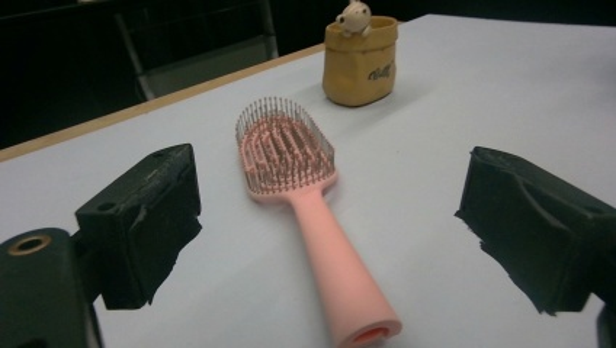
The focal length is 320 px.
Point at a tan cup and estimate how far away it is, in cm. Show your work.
Pixel: (361, 57)
Edges: (326, 59), (395, 62)
Apparent span = √((395 - 326)² + (62 - 59)²) = 69 px
Actual span ≈ 7.4 cm
Distance from the camera = focal length · actual span / apparent span = 320 · 7.4 / 69 = 34.3 cm
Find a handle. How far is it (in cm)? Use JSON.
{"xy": [362, 318], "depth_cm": 12.6}
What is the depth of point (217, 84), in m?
0.48
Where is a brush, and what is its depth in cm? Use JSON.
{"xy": [285, 148], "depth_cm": 24.7}
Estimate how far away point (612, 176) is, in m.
0.22
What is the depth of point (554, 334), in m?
0.14
